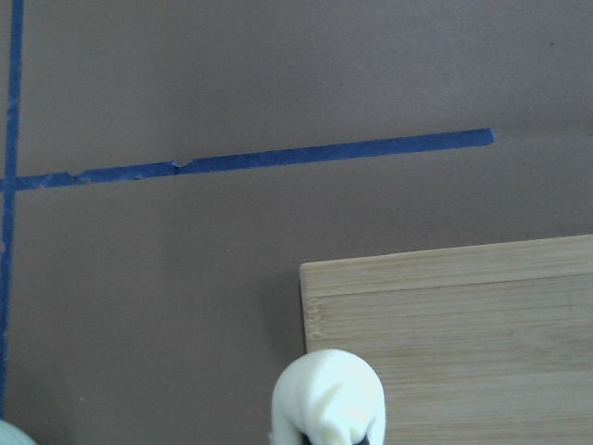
[INFO] which nearer point x=283, y=353 vs point x=557, y=307: Point x=557, y=307
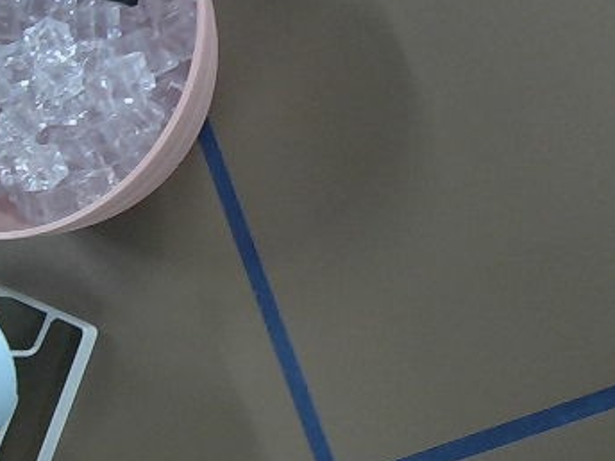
[INFO] which nearer point x=265, y=9 vs point x=580, y=413: Point x=580, y=413
